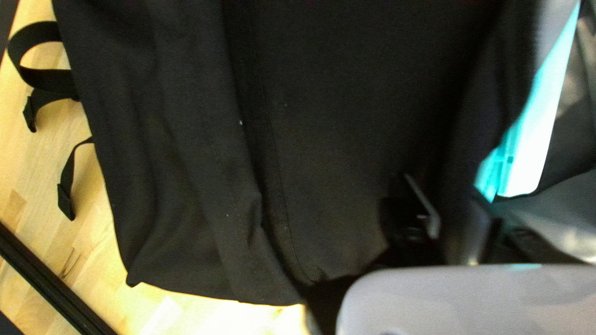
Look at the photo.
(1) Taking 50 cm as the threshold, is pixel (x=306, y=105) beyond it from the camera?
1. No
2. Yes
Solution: 1
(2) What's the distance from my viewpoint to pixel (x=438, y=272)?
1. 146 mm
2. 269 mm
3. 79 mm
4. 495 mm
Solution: 3
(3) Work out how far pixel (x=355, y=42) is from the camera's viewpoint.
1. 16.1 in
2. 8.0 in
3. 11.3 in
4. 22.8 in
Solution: 2
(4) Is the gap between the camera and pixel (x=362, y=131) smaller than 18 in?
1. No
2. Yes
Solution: 2
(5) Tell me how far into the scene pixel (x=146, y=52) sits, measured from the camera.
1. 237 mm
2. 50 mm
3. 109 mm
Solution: 1
